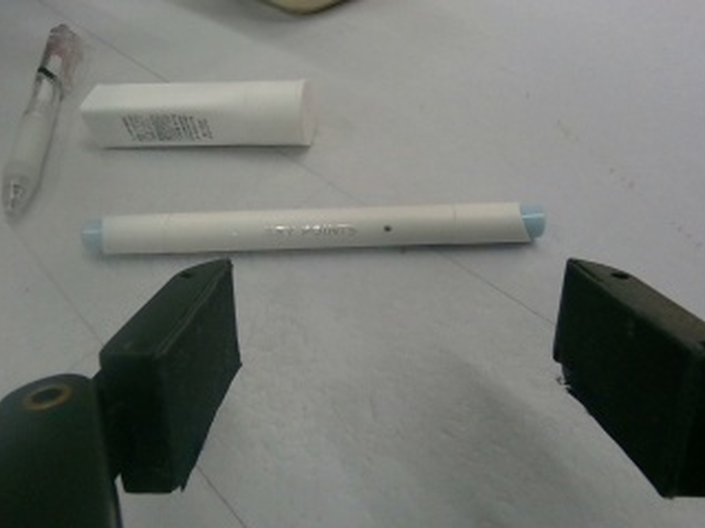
**What's the overall length of the white marker seen at (x=463, y=223)? Tell me briefly.**
The length of the white marker seen at (x=463, y=223) is about 14.7 centimeters.

**What width must the gripper clear to close on the white marker seen at (x=463, y=223)? Tell me briefly.**
To grasp the white marker seen at (x=463, y=223), the gripper must open about 1.2 centimeters.

